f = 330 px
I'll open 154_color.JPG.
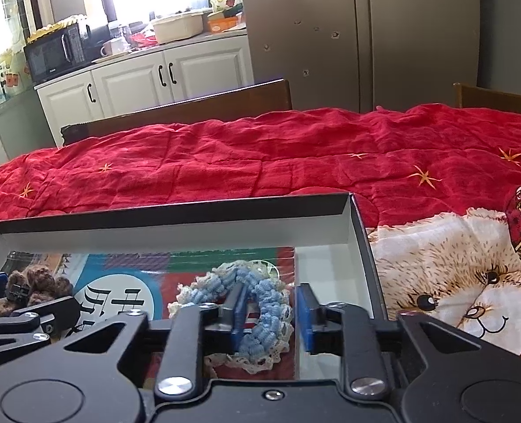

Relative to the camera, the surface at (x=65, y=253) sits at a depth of 23.9 cm.
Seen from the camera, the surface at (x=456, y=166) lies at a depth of 26.7 cm.
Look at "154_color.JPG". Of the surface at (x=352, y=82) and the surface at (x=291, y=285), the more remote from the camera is the surface at (x=352, y=82).
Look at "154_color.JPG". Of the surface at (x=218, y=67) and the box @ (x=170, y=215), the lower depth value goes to the box @ (x=170, y=215).
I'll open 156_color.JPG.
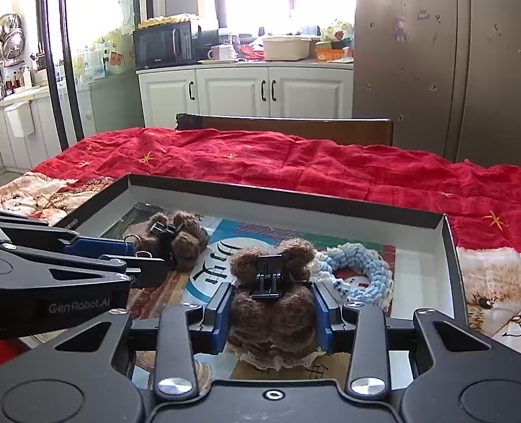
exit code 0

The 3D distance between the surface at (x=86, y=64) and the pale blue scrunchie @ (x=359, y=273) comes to 206.9 cm.
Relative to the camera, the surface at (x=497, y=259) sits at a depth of 23.2 cm.
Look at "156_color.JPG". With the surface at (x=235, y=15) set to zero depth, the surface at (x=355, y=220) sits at -170.9 cm.
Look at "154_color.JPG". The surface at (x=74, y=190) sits 34.4 cm from the camera.
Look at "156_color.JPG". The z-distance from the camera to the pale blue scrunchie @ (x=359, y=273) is 23.4 cm.
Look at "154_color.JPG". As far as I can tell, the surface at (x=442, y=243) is 19.6 cm from the camera.
